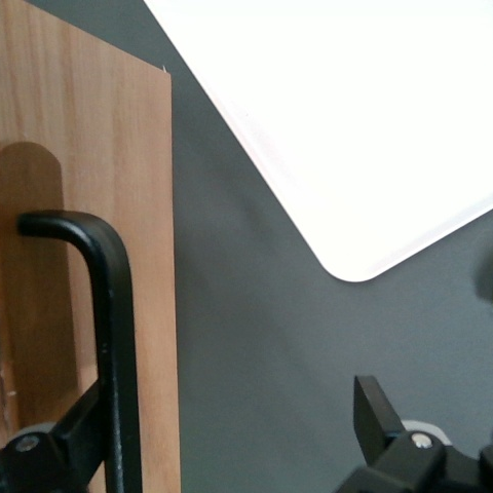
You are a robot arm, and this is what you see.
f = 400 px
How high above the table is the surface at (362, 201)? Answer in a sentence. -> Measured up from the table, the surface at (362, 201) is at 0 cm.
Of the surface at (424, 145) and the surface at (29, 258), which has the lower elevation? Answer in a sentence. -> Of the surface at (424, 145) and the surface at (29, 258), the surface at (424, 145) is lower.
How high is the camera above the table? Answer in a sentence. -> The lens's height over the table is 37 cm.
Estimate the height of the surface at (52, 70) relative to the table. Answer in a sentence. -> Relative to the table, the height of the surface at (52, 70) is 25 cm.
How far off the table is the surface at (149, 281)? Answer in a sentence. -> Relative to the table, the height of the surface at (149, 281) is 19 cm.
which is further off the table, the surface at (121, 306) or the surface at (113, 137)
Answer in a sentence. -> Of the surface at (121, 306) and the surface at (113, 137), the surface at (121, 306) is higher.
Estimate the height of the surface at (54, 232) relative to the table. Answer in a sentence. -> Relative to the table, the height of the surface at (54, 232) is 27 cm.
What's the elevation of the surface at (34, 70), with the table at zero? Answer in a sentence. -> The surface at (34, 70) is 25 cm above the table.
